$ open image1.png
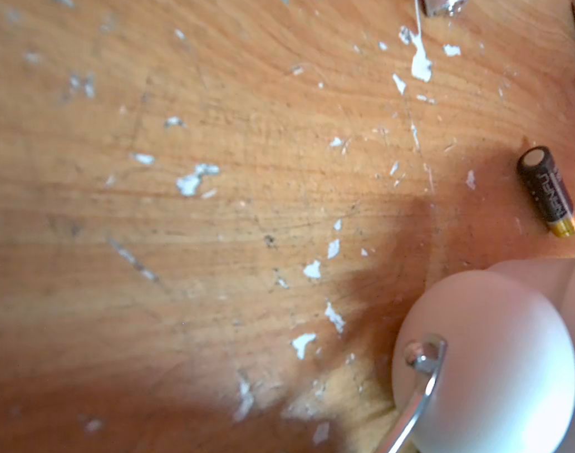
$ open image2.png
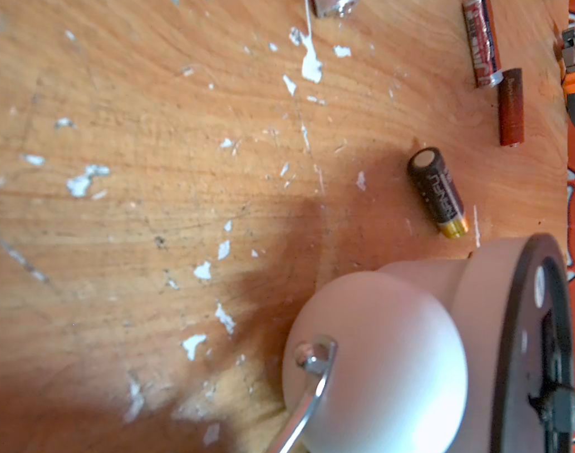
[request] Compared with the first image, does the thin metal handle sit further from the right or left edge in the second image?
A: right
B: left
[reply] A
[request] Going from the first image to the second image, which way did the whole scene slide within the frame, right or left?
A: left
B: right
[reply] A
